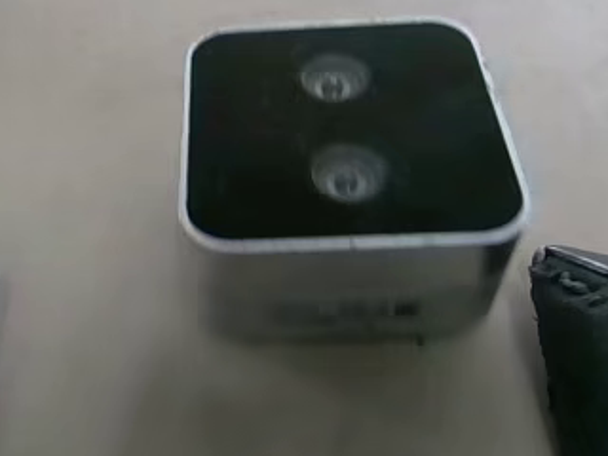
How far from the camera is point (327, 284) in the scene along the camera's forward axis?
91 millimetres

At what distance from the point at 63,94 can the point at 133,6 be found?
28 mm

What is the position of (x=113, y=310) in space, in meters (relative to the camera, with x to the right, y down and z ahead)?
(-0.027, 0.012, 0.105)

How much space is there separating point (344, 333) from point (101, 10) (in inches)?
3.50

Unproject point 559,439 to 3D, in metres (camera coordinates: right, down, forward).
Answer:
(0.030, 0.026, 0.096)

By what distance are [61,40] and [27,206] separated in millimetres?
43

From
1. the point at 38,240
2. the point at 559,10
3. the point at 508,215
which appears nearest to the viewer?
the point at 508,215

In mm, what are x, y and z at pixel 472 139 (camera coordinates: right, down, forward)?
(20, -11, 96)

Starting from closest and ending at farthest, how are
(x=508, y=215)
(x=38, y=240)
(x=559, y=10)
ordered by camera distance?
(x=508, y=215), (x=38, y=240), (x=559, y=10)

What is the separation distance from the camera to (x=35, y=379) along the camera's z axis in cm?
9.9

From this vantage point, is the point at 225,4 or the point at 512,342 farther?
the point at 225,4

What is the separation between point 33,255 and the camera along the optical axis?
0.365 ft

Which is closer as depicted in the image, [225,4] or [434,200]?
[434,200]

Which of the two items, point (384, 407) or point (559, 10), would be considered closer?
point (384, 407)

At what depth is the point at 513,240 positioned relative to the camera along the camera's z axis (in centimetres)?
8.9

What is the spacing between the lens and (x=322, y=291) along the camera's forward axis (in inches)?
3.61

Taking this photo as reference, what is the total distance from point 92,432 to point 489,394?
5.1 cm

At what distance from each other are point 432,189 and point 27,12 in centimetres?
10.2

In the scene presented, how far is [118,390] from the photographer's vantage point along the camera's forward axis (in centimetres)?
9.9

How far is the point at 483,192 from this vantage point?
0.091 metres

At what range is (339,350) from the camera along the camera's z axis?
0.341ft

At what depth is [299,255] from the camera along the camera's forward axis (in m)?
0.086
